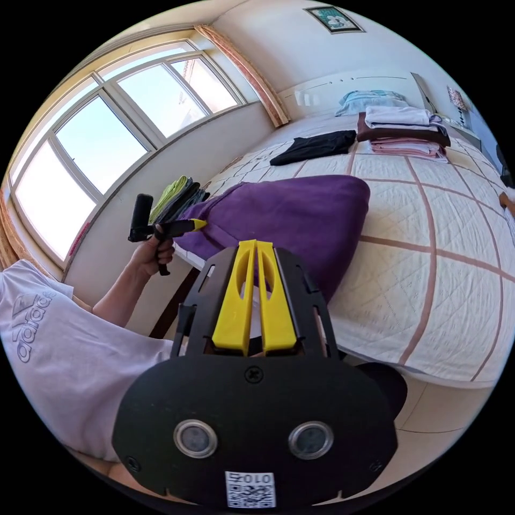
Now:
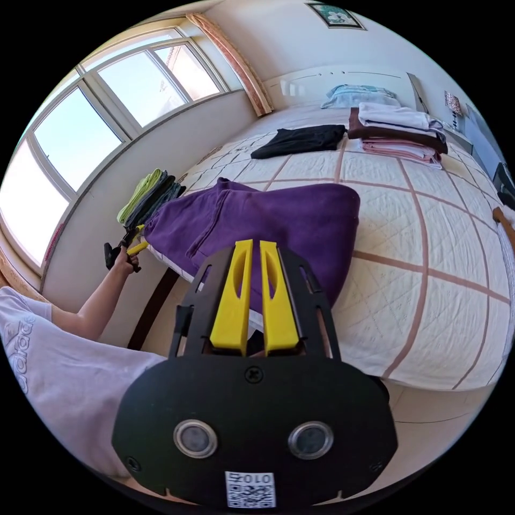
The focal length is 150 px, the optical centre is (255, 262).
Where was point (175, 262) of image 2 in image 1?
[199, 255]
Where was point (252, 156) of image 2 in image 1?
[271, 163]
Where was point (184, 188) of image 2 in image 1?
[209, 194]
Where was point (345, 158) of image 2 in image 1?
[355, 160]
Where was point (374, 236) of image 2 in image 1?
[382, 223]
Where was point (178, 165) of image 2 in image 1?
[202, 174]
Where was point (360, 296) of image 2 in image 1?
[371, 275]
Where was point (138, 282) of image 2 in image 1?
[160, 283]
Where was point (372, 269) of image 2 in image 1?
[380, 251]
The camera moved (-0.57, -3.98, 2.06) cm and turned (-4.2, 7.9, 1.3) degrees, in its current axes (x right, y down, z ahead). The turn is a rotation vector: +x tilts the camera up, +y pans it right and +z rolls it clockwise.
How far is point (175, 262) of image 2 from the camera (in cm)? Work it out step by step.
In image 1: (199, 255)
Lens distortion: too large to triangulate
Depth by eye ≈ 33.7 cm
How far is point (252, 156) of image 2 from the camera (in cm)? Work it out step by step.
In image 1: (271, 163)
Lens distortion: too large to triangulate
Depth by eye ≈ 46.3 cm
